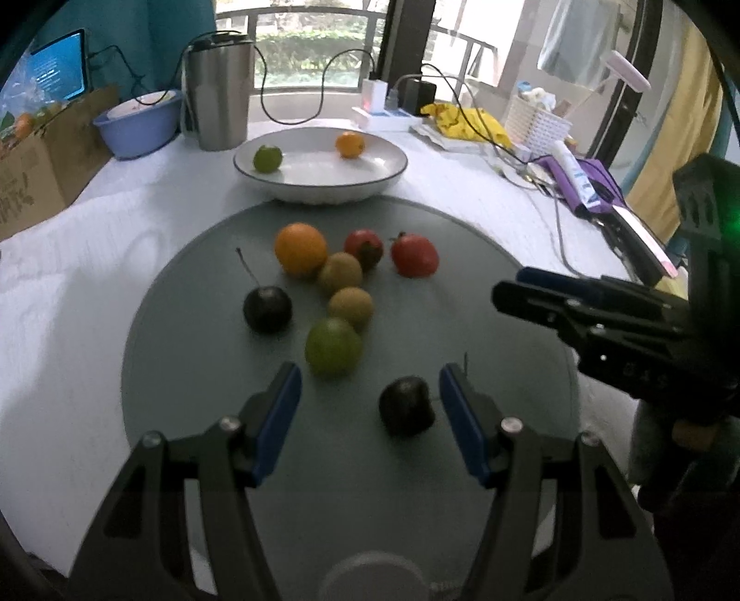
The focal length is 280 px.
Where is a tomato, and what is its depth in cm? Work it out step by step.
Location: (415, 255)
Endpoints: (391, 252), (439, 260)
Size in the image = √((439 - 391)² + (260 - 252)²) = 49 px
Physical size ≈ 3.3 cm
Distance = focal length × physical size / size in the image = 280 × 3.3 / 49 = 18.9 cm
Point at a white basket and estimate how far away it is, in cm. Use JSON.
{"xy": [535, 128], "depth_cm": 37.0}
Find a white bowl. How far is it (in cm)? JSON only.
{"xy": [312, 174], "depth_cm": 27.2}
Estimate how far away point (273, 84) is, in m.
1.48
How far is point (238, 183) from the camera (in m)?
0.26
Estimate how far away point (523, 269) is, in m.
0.17
